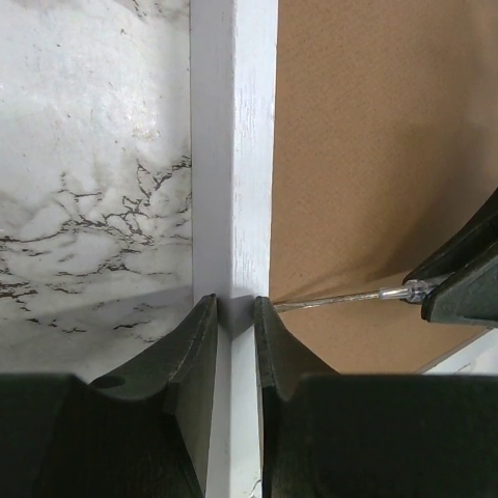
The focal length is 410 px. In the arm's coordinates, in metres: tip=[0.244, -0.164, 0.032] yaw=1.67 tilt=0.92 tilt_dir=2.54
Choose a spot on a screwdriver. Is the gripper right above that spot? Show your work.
Screwdriver: at (413, 291)
Going straight down, the gripper lands at: (236, 305)
Error right in the picture ~ 0.087 m
Error up in the picture ~ -0.008 m (as if seen from straight overhead; perspective puts the point's pixel above the landing spot)
Picture right, in the arm's axes = (cos(yaw), sin(yaw)) = (cos(1.67), sin(1.67)) = (-0.099, 0.995)
Picture up, in the arm's axes = (-sin(yaw), cos(yaw)) = (-0.995, -0.099)
Move = error right * picture right + error up * picture up = 0.087 * (-0.099, 0.995) + (-0.008) * (-0.995, -0.099) = (-0.001, 0.087) m
Goal = tip + move = (0.244, -0.164) + (-0.001, 0.087) = (0.243, -0.077) m
Distance to move = sqrt((-0.001)**2 + 0.087**2) = 0.087 m
Lined up (within 0.02 m)? 0.087 >= 0.02, so no
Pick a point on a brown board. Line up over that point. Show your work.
Brown board: at (411, 103)
Going straight down, the gripper lands at: (236, 305)
Error right in the picture ~ 0.115 m
Error up in the picture ~ 0.080 m
Picture right, in the arm's axes = (cos(yaw), sin(yaw)) = (cos(1.67), sin(1.67)) = (-0.099, 0.995)
Picture up, in the arm's axes = (-sin(yaw), cos(yaw)) = (-0.995, -0.099)
Move = error right * picture right + error up * picture up = 0.115 * (-0.099, 0.995) + 0.080 * (-0.995, -0.099) = (-0.091, 0.107) m
Goal = tip + move = (0.244, -0.164) + (-0.091, 0.107) = (0.153, -0.057) m
Distance to move = sqrt((-0.091)**2 + 0.107**2) = 0.140 m
Lined up before the move (within 0.02 m)? 0.140 >= 0.02, so no
